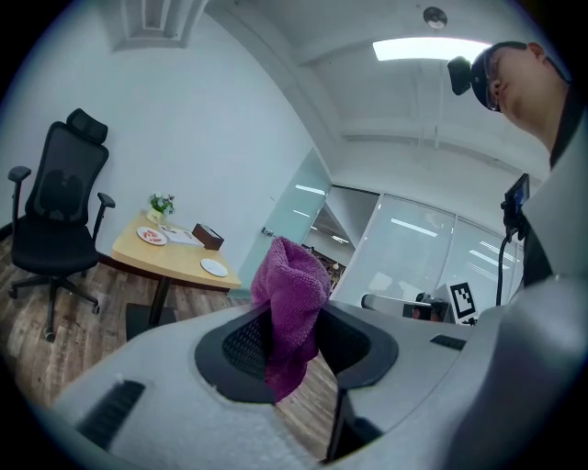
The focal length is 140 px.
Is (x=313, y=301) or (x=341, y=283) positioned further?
(x=341, y=283)

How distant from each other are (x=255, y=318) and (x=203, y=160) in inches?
57.65

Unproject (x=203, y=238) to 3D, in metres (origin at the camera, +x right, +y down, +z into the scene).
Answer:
(-0.619, 0.029, 0.854)

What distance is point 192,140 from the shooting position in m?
0.92

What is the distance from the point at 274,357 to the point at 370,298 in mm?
173

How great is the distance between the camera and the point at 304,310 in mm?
78

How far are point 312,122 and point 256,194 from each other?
67.34 inches

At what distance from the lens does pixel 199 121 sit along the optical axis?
88.8 cm

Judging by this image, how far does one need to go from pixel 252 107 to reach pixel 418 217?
8.087ft

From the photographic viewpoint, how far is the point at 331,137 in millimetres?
2380

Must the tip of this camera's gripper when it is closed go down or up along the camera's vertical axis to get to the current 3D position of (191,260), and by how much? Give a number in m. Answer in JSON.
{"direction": "down", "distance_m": 0.077}

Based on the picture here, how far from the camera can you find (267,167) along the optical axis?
60.66 inches

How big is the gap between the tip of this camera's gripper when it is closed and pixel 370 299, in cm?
14.3

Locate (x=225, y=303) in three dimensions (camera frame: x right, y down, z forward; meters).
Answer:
(-0.836, 0.849, 1.496)

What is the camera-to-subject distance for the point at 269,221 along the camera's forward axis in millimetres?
1815

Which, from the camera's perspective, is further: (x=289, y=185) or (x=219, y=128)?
(x=289, y=185)

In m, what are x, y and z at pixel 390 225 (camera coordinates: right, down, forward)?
(1.362, -0.122, 1.733)

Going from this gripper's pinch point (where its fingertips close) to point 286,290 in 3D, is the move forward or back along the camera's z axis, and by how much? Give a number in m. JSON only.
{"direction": "back", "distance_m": 0.029}

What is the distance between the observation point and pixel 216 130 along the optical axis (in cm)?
102.1

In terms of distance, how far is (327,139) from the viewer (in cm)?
236.6

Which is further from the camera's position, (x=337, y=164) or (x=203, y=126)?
(x=337, y=164)

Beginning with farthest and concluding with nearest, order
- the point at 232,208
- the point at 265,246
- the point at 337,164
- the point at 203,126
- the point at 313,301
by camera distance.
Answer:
the point at 337,164 → the point at 265,246 → the point at 232,208 → the point at 203,126 → the point at 313,301

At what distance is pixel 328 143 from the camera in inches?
94.81

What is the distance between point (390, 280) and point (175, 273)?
2.06 m

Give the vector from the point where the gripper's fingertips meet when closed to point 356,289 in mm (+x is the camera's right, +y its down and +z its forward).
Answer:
(828, 691, 1583)

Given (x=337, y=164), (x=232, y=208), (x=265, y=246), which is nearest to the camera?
(x=232, y=208)

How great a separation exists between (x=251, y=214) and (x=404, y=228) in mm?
2034
